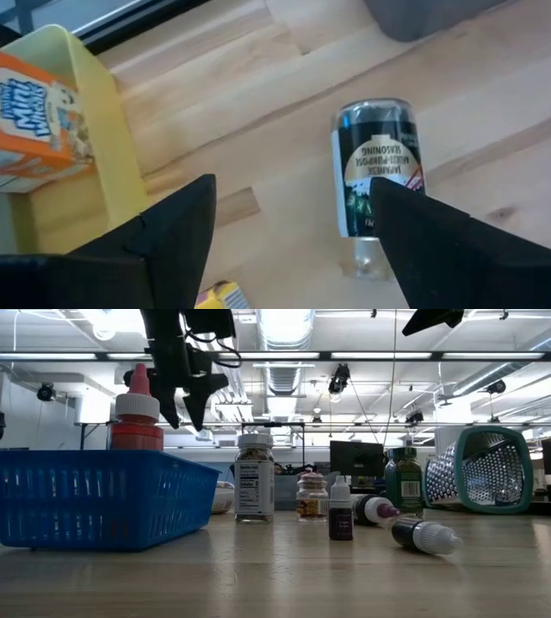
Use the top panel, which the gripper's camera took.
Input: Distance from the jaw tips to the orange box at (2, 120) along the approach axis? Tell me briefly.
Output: Around 10 centimetres forward.
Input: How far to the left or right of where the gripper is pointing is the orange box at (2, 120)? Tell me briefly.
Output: About 18 centimetres left.
